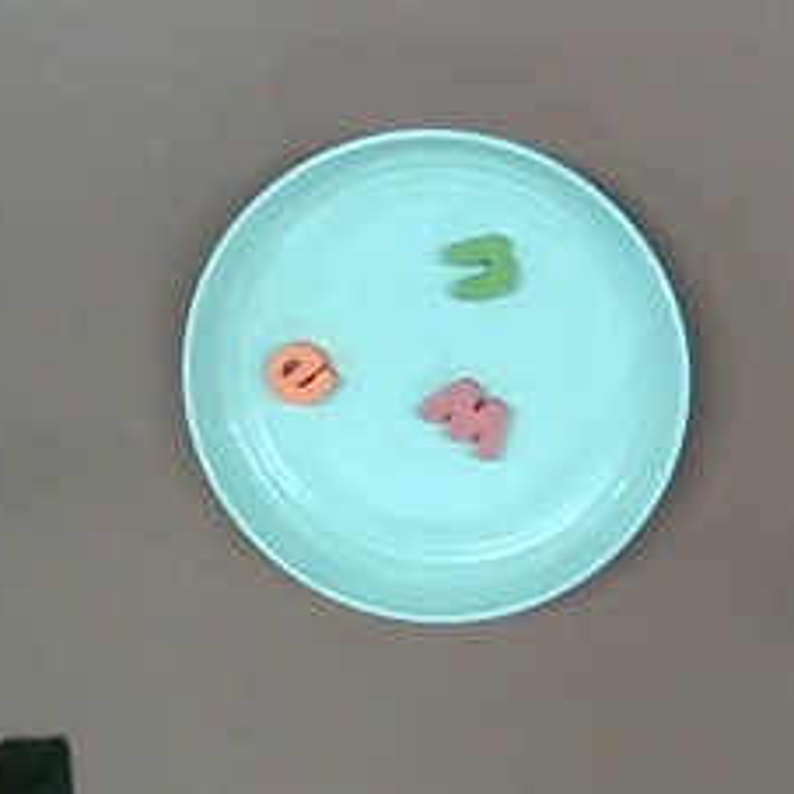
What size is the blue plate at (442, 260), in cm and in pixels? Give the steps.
Real size ~ 19.8 cm
Opposite edges: (183, 376), (687, 376)
Size in pixels = 687 - 183 = 504 px
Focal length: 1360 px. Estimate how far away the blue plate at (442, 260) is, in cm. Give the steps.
Depth = focal length * real size / size in pixels = 1360 * 19.8 / 504 = 53.4 cm
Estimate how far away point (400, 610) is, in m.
0.553
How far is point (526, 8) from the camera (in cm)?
52.7
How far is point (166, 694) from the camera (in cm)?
58.5
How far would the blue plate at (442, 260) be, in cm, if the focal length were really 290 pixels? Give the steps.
Depth = focal length * real size / size in pixels = 290 * 19.8 / 504 = 11.4 cm
